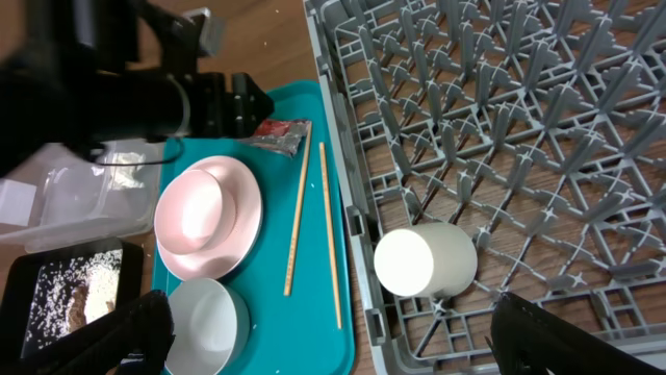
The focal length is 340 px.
Tell me where the white cup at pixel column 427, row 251 is, measured from the fingertips: x, y, z in millimeters, camera axes x right, y up, z backward.
(79, -18, -179)
